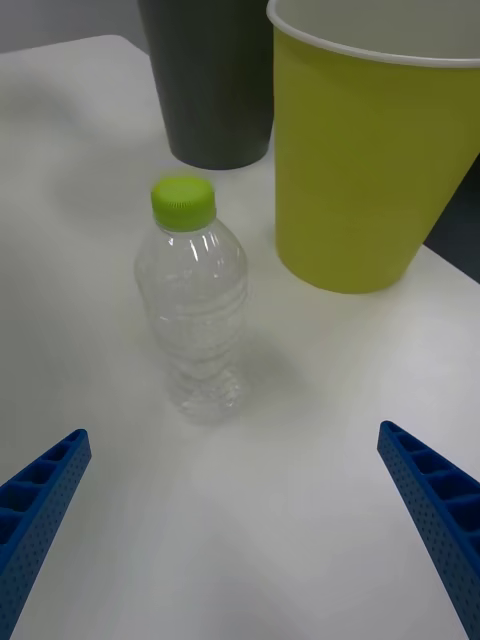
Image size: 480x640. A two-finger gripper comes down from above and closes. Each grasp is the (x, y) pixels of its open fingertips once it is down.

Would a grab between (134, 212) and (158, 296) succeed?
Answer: No

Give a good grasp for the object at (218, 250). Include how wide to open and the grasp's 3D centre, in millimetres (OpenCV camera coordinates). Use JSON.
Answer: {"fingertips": [[103, 246], [267, 243]], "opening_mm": 86, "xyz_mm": [-26, -42, 208]}

